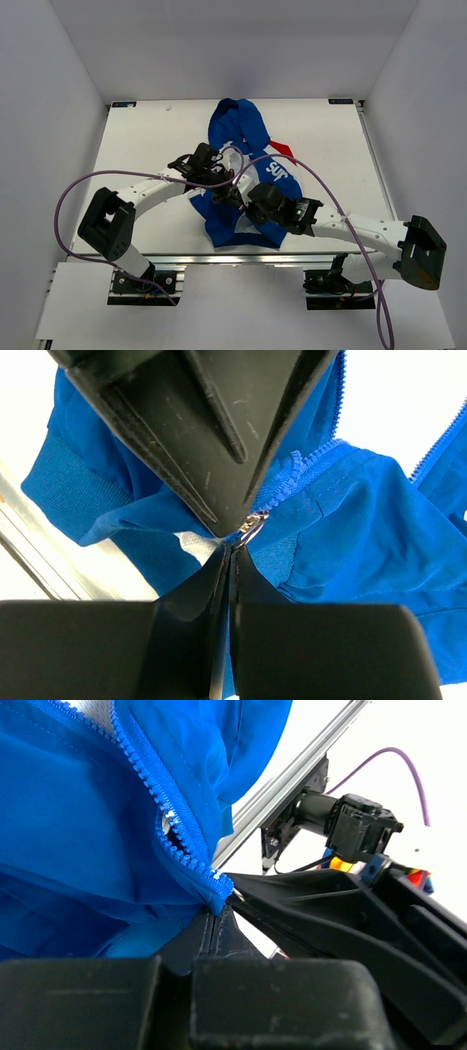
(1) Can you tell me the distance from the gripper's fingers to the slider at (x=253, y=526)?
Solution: around 0.016 m
